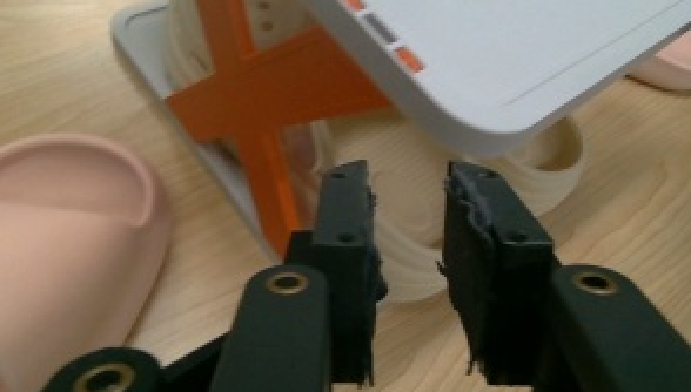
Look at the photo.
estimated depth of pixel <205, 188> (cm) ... 30.1
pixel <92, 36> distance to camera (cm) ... 33.9
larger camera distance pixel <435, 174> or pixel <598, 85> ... pixel <435, 174>
